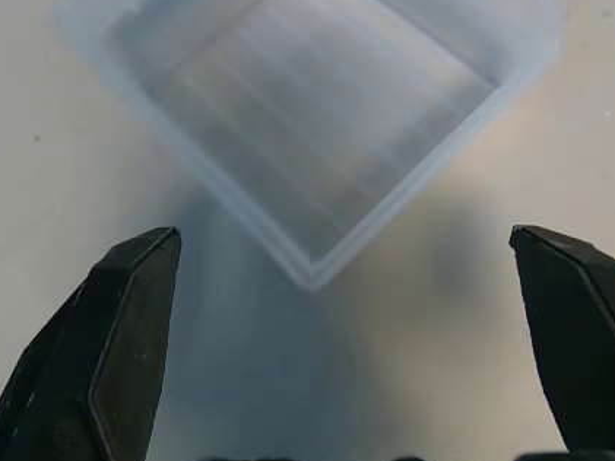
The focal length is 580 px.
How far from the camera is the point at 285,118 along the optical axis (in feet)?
0.606

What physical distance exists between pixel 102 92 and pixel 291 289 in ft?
0.322

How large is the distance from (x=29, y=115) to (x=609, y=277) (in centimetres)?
18.4

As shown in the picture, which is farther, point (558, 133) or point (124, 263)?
point (558, 133)

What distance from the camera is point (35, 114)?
197 millimetres

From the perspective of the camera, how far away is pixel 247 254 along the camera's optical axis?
0.556 ft

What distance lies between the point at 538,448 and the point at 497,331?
29mm

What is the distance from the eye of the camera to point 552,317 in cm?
10.6

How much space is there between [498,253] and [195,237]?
8.8 centimetres

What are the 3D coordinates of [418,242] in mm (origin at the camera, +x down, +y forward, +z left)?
(3, 165, -32)

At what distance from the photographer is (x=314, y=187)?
0.174 m

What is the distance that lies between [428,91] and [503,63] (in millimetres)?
24

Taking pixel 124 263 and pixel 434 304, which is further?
pixel 434 304

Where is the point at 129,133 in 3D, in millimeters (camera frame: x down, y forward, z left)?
(-32, 190, 59)

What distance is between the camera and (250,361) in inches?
6.22

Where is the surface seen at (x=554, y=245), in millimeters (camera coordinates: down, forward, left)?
(3, 107, -46)

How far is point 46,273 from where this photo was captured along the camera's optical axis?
0.175m

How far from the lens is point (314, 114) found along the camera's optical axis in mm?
185

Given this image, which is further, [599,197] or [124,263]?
[599,197]

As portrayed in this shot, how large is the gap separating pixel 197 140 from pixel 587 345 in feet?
0.431

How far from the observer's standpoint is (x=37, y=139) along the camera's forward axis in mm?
194
